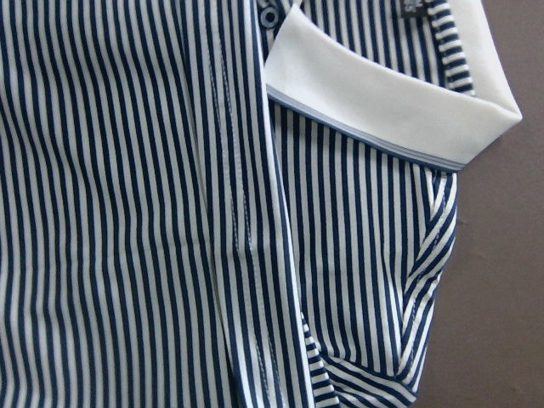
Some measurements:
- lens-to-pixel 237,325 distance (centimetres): 19.3
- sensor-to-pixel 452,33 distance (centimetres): 20.3
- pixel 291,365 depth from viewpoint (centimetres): 19.0
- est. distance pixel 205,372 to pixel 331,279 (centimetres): 7.9
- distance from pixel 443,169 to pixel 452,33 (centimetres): 7.1
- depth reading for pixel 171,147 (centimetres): 20.3
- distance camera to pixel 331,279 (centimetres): 20.1
